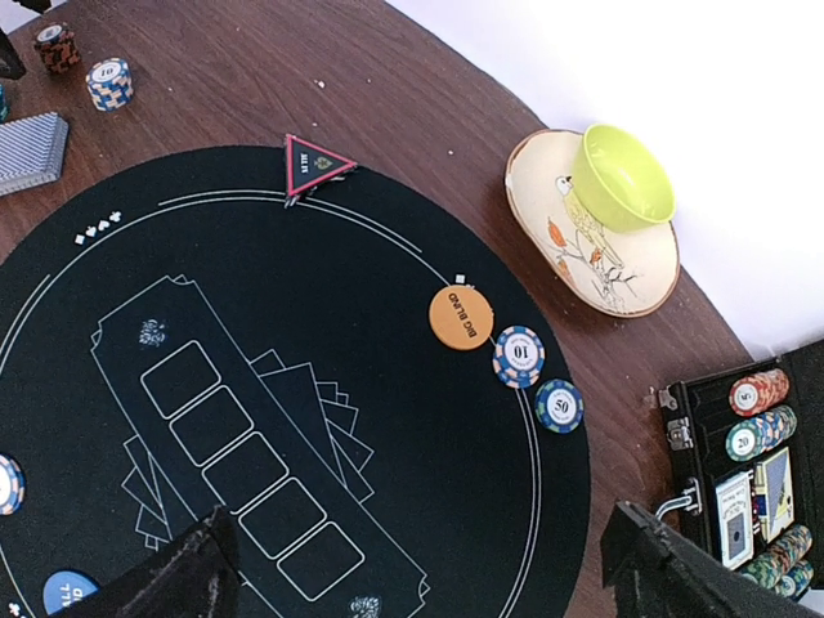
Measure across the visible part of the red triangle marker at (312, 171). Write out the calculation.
Physical size ≈ 5.0 cm
Edge pixels: (287, 171), (352, 171)
Size in the image = 352 − 287 = 65 px
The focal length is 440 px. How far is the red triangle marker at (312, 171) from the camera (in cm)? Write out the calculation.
Distance from the camera = focal length × physical size / size in the image = 440 × 5.0 / 65 = 33.8 cm
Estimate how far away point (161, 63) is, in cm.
32.6
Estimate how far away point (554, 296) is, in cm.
35.2
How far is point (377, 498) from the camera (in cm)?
25.3
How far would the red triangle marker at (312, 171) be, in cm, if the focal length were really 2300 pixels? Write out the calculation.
Distance from the camera = focal length × physical size / size in the image = 2300 × 5.0 / 65 = 176.9 cm
